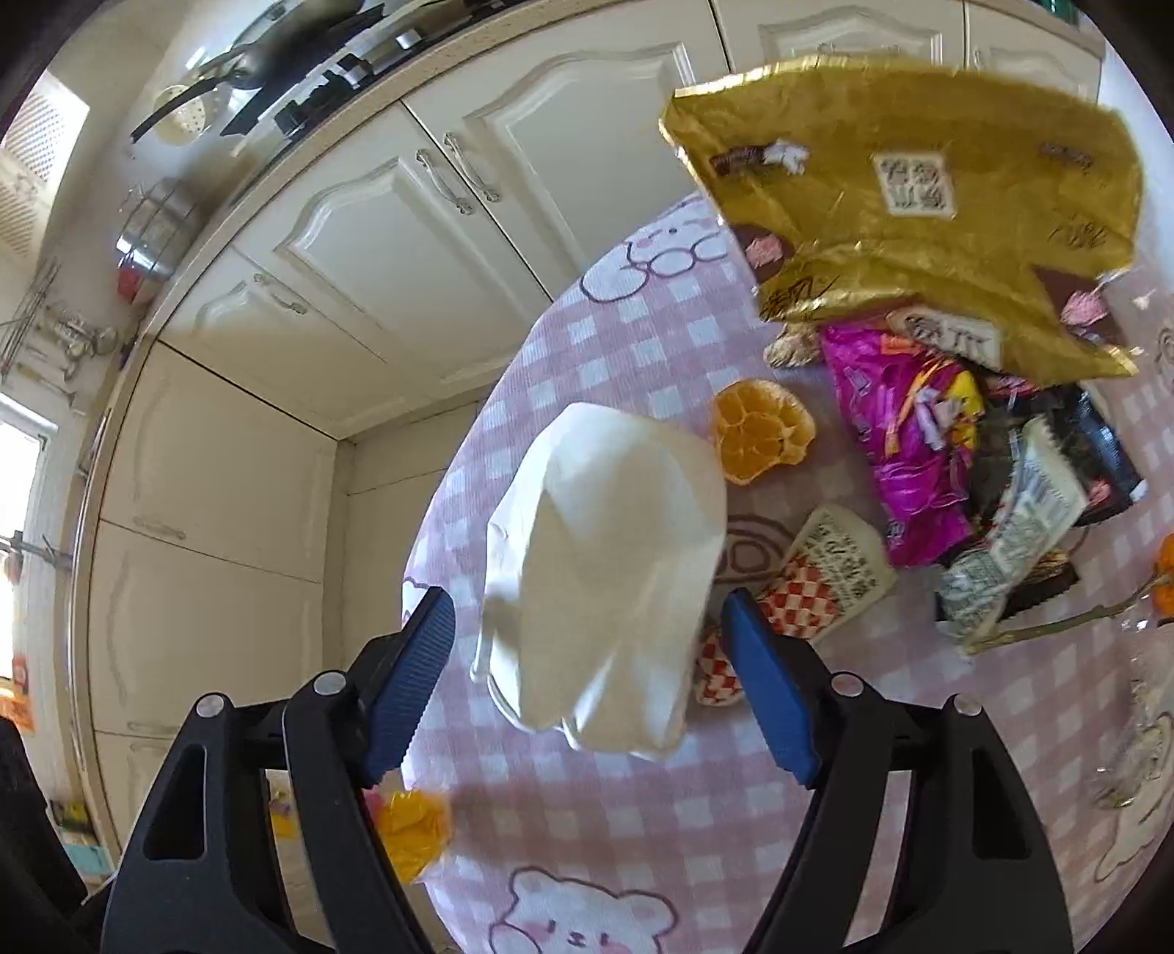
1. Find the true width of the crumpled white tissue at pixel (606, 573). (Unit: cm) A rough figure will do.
6 centimeters.
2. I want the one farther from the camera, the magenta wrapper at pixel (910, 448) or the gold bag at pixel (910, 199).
The magenta wrapper.
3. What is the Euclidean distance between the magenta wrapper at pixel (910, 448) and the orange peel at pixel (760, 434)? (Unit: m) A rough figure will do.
0.05 meters.
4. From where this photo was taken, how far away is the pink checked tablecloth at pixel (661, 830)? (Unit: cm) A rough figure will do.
12 centimeters.
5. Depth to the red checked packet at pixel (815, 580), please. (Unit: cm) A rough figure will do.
12 centimeters.
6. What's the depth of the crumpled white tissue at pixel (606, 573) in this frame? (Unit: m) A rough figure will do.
0.11 meters.
